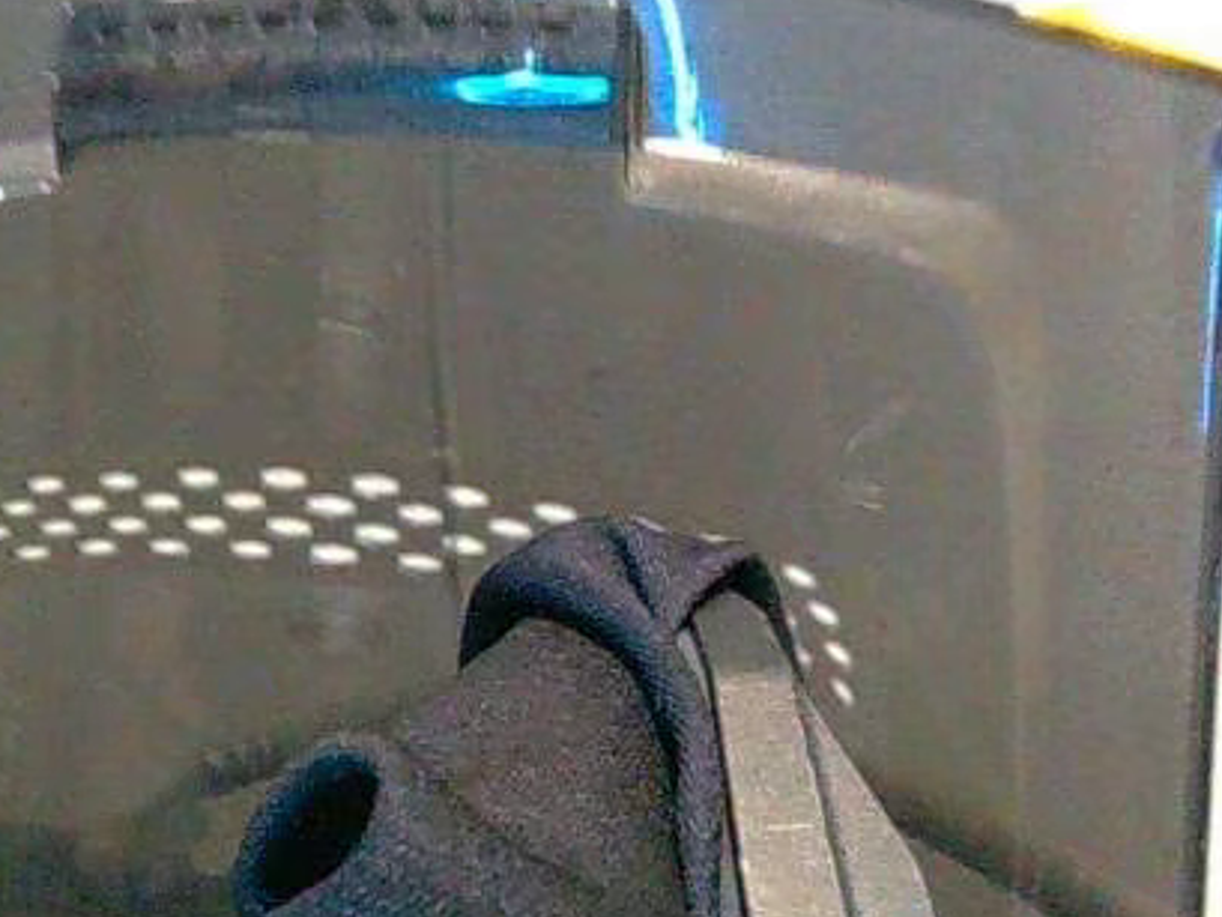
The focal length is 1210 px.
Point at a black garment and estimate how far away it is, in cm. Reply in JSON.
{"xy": [515, 846], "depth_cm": 7.0}
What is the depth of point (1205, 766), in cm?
28.2
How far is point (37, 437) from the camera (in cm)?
35.5
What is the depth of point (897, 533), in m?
0.298
